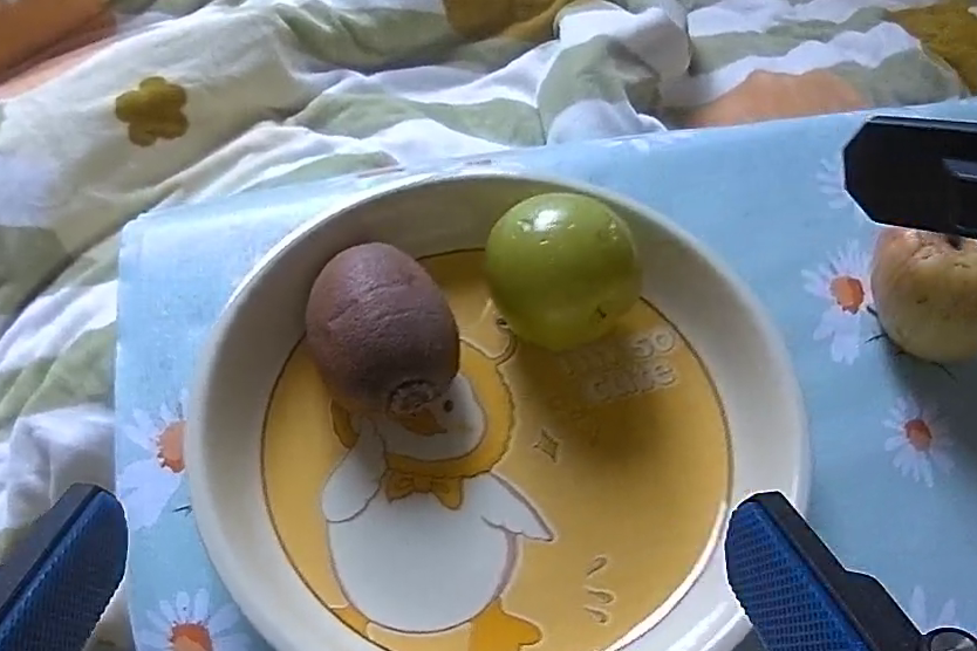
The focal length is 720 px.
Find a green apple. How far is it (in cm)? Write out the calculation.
Pixel: (561, 271)
Endpoints: (540, 195), (588, 345)
Size in the image = sqrt((588 - 540)**2 + (345 - 195)**2) = 157 px
Real size ~ 5.6 cm
Distance from the camera = focal length * real size / size in the image = 720 * 5.6 / 157 = 25.7 cm
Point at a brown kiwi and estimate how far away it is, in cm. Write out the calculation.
Pixel: (383, 321)
Endpoints: (338, 253), (420, 407)
Size in the image = sqrt((420 - 338)**2 + (407 - 253)**2) = 174 px
Real size ~ 6.4 cm
Distance from the camera = focal length * real size / size in the image = 720 * 6.4 / 174 = 26.5 cm
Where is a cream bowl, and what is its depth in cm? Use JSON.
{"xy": [685, 353], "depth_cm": 27.6}
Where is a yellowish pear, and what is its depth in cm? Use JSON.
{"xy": [944, 293], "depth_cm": 24.3}
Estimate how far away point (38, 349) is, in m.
0.507
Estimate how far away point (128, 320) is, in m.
0.295
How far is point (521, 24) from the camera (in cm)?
72.0
